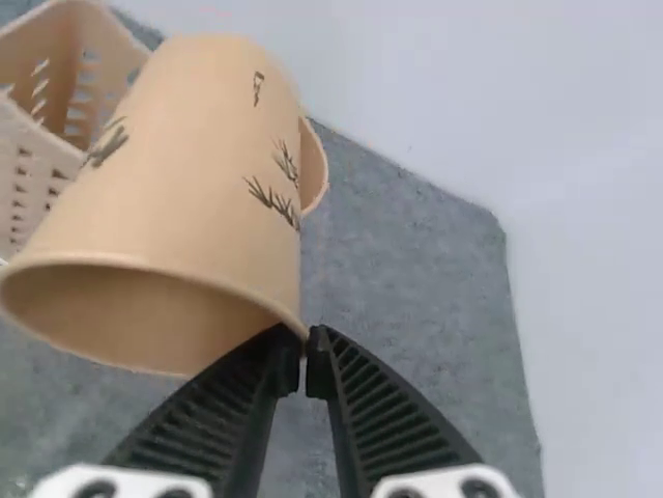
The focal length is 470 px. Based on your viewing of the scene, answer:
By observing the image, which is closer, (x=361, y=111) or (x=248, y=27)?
(x=248, y=27)

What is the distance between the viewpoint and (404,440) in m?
0.087

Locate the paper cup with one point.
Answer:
(175,228)

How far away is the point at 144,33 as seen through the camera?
437 millimetres

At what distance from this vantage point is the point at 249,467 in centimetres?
8.8

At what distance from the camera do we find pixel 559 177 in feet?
1.994

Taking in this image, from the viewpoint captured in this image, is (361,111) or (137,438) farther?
(361,111)

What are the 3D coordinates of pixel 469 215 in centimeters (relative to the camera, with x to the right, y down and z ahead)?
(17.0, -4.6, 62.1)

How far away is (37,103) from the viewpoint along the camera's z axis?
23.8 centimetres

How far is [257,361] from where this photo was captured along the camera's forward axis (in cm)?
11.1

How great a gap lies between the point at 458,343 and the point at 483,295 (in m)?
0.088

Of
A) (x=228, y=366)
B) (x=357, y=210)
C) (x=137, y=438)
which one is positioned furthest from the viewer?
(x=357, y=210)

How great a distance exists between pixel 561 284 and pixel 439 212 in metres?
0.175

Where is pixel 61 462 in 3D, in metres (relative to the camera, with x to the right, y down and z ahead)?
(-0.164, 0.125, 0.274)

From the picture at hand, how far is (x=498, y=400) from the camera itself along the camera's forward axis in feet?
1.665

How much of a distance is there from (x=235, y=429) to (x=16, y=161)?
18.2 cm

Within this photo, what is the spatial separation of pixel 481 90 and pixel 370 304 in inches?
10.13

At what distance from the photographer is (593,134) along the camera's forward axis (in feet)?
1.792
